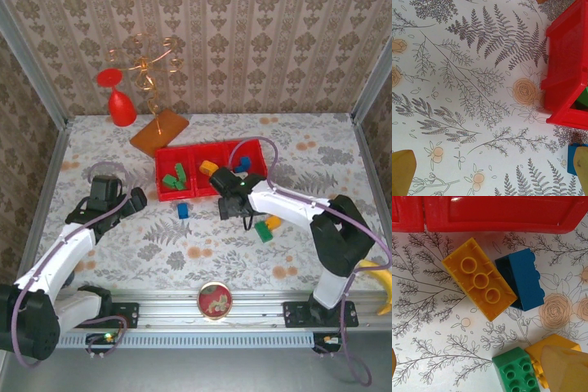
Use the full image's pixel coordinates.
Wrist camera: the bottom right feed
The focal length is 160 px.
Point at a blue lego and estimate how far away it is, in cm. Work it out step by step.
Position in the image: (522, 279)
Opposite edges: (512, 253), (532, 308)
Apparent span = √((532 - 512)² + (308 - 253)²) = 59 px
Actual span ≈ 4.7 cm
Distance = focal length · actual span / apparent span = 160 · 4.7 / 59 = 12.7 cm
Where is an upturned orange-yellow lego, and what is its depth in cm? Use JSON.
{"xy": [478, 283], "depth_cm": 13.3}
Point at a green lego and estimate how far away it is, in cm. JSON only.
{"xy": [516, 373], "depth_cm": 14.5}
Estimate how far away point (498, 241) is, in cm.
15.3
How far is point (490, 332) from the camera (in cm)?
15.8
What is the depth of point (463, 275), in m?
0.130
